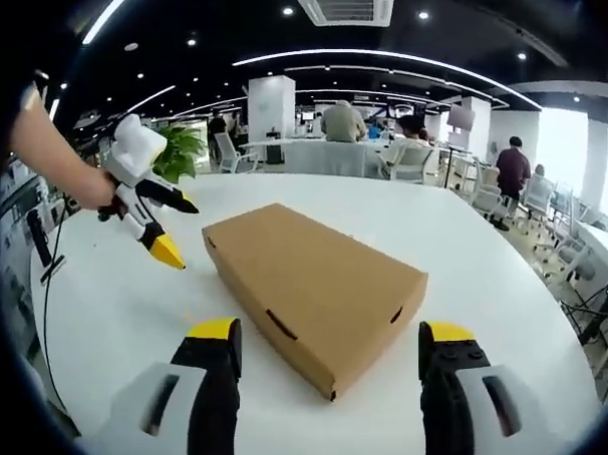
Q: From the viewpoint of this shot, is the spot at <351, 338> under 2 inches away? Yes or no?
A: No
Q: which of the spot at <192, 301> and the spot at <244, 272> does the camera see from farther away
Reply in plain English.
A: As for the spot at <192, 301> and the spot at <244, 272>, the farther away is the spot at <192, 301>.
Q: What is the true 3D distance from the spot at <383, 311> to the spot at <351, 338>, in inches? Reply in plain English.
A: The distance from the spot at <383, 311> to the spot at <351, 338> is 1.6 inches.
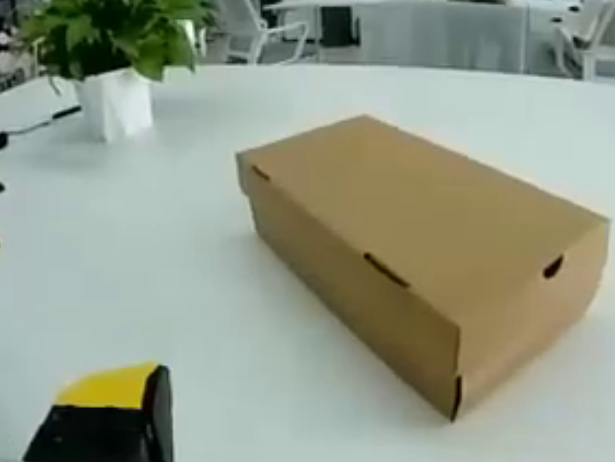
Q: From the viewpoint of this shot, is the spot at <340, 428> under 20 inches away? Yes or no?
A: Yes
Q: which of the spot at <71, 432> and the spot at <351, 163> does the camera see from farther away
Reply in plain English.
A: As for the spot at <71, 432> and the spot at <351, 163>, the farther away is the spot at <351, 163>.
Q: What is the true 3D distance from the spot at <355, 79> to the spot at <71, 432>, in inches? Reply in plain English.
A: The distance from the spot at <355, 79> to the spot at <71, 432> is 39.3 inches.
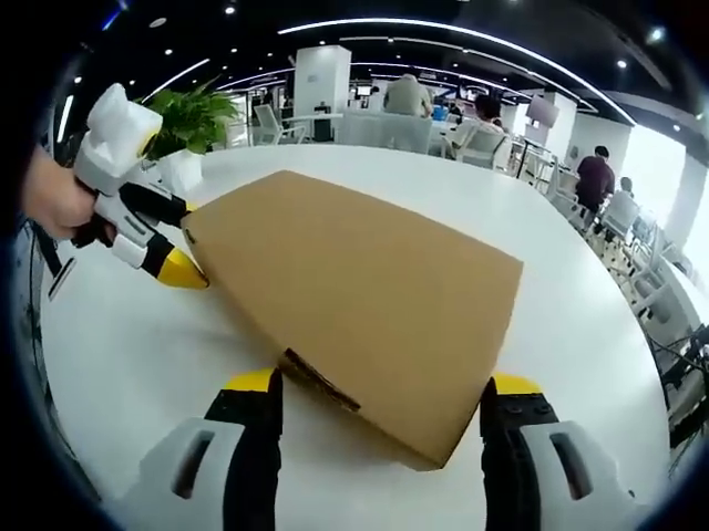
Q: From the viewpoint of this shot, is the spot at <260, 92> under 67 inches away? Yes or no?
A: No
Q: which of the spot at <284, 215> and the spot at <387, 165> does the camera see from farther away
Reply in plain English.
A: As for the spot at <284, 215> and the spot at <387, 165>, the farther away is the spot at <387, 165>.
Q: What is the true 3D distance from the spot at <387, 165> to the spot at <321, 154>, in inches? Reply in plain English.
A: The distance from the spot at <387, 165> to the spot at <321, 154> is 9.8 inches.
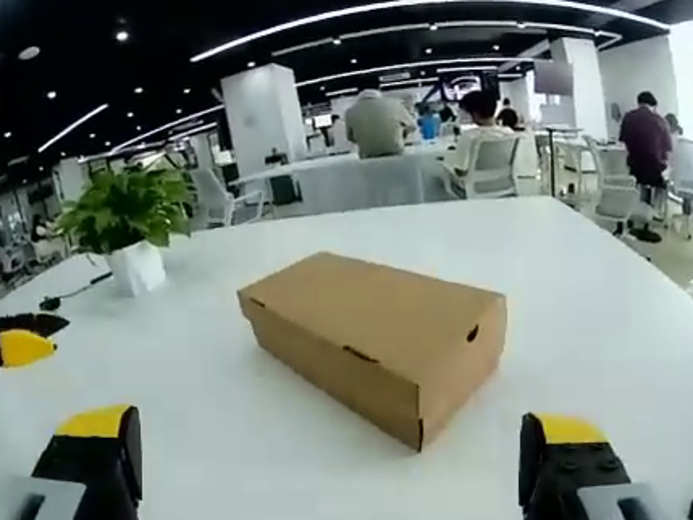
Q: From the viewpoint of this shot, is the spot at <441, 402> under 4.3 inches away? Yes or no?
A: No
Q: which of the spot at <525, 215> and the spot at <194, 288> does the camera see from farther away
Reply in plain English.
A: As for the spot at <525, 215> and the spot at <194, 288>, the farther away is the spot at <525, 215>.
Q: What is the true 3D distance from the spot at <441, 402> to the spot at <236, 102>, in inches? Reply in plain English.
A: The distance from the spot at <441, 402> to the spot at <236, 102> is 234.6 inches.
